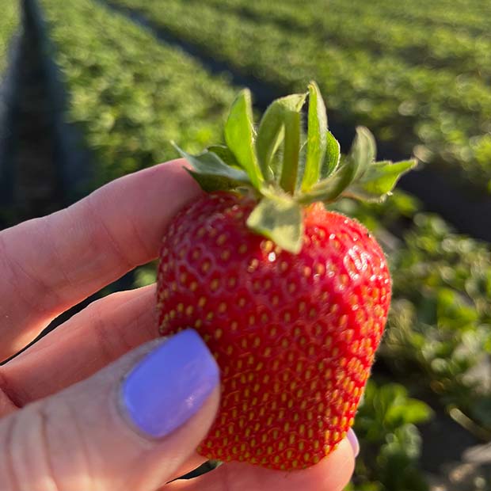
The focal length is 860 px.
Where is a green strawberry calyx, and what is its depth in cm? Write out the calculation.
Pixel: (291, 165)
Endpoints: (181, 155), (412, 167)
Apparent size = √((412 - 181)² + (167 - 155)²) = 231 px
Actual size ≈ 3.8 cm
Distance = focal length × actual size / apparent size = 860 × 3.8 / 231 = 14.1 cm
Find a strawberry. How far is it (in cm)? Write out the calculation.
Pixel: (281, 282)
Endpoints: (278, 466), (281, 98)
Apparent size = √((281 - 278)² + (466 - 98)²) = 368 px
Actual size ≈ 6.0 cm
Distance = focal length × actual size / apparent size = 860 × 6.0 / 368 = 14.0 cm
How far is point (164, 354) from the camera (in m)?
0.138
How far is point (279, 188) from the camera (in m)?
0.143
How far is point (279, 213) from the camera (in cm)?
13.7
